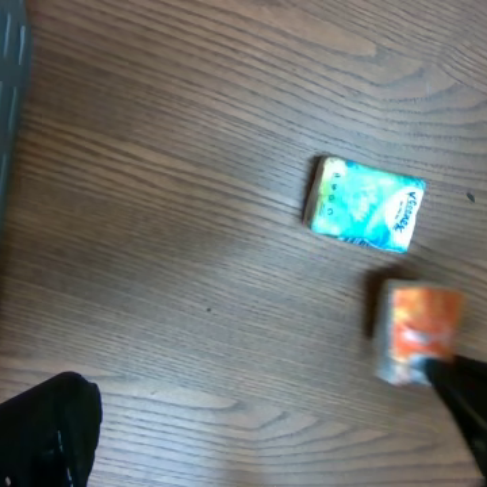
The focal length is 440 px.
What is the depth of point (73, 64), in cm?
27.7
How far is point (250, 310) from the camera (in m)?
0.329
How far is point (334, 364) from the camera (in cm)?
35.0
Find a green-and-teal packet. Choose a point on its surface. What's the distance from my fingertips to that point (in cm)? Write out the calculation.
Where the fingertips would meet: pixel (299, 400), depth ~ 9.5 cm
Green-and-teal packet: pixel (363, 200), depth ~ 29.8 cm
Ahead = object depth - fingertip depth = 29.8 - 9.5 = 20.3 cm
Right of the fingertips ~ 4.1 cm
Down from the fingertips ~ -6.4 cm
Straight-line distance = sqrt(ahead**2 + right**2 + down**2) = sqrt(20.3**2 + 4.1**2 + (-6.4)**2) = 21.7 cm
